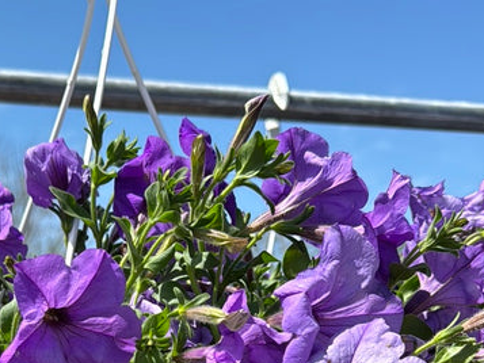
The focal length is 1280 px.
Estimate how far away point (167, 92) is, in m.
1.263
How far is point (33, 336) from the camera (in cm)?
73.8
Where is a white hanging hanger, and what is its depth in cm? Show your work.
Pixel: (274, 123)
Opposite edges: (269, 252), (278, 72)
Size in the image = √((278 − 269)² + (252 − 72)²) = 180 px
True size ≈ 17.8 cm
Distance = focal length × true size / size in the image = 1280 × 17.8 / 180 = 126.6 cm
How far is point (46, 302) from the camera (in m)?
0.737
